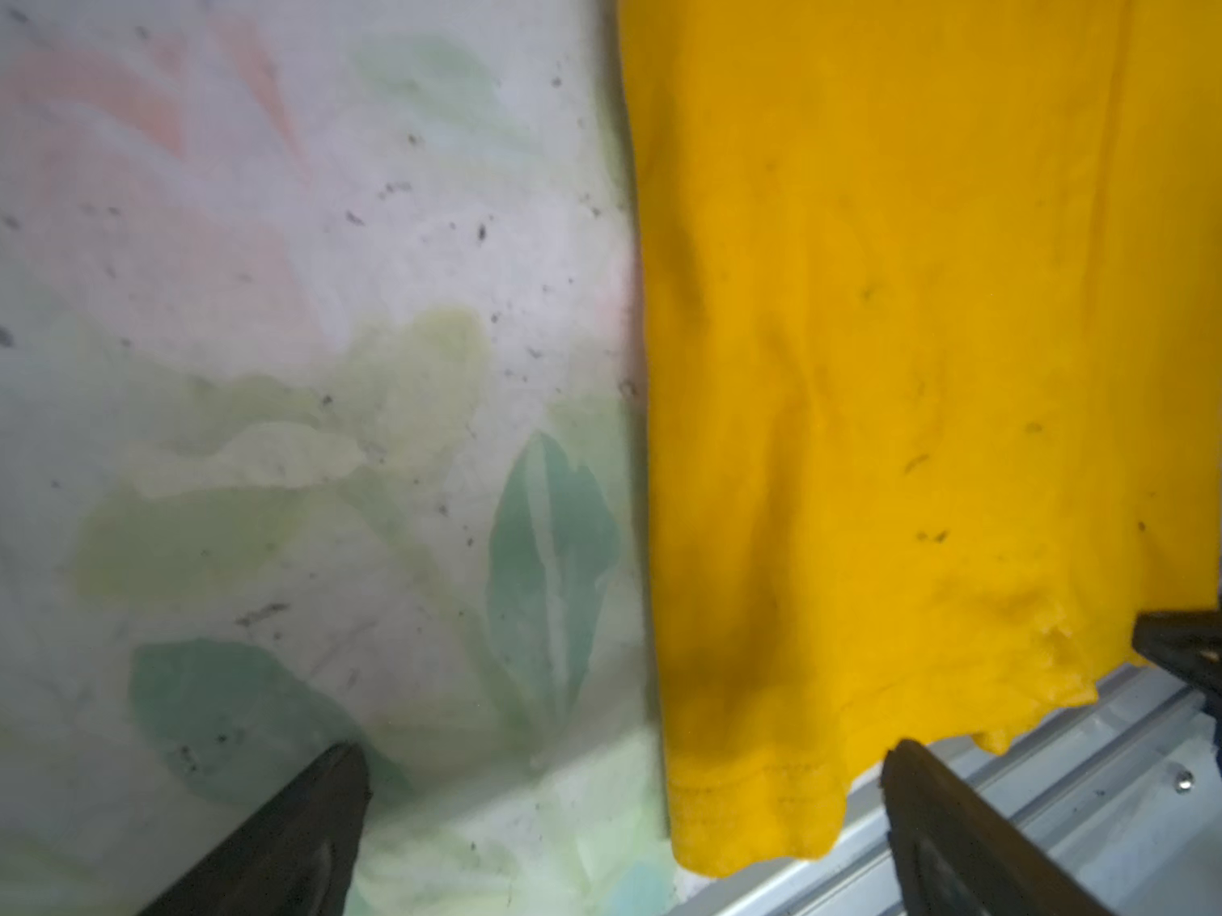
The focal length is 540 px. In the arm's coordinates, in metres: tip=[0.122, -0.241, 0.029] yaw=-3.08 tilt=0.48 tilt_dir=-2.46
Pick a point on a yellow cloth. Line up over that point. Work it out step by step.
Yellow cloth: pixel (950, 196)
Spot straight below the gripper: (582, 709)
Offset right in the picture ≈ 0.080 m
Offset up in the picture ≈ 0.098 m
Picture right, in the arm's axes = (cos(yaw), sin(yaw)) = (cos(-3.08), sin(-3.08)) = (-0.998, -0.062)
Picture up, in the arm's axes = (-sin(yaw), cos(yaw)) = (0.062, -0.998)
Move = offset right × picture right + offset up × picture up = 0.080 × (-0.998, -0.062) + 0.098 × (0.062, -0.998) = (-0.074, -0.103) m
New position = tip + move = (0.122, -0.241) + (-0.074, -0.103) = (0.048, -0.344) m
Distance to move = √((-0.074)² + (-0.103)²) = 0.127 m
Already lined up (within 0.02 m)? 0.127 ≥ 0.02, so no
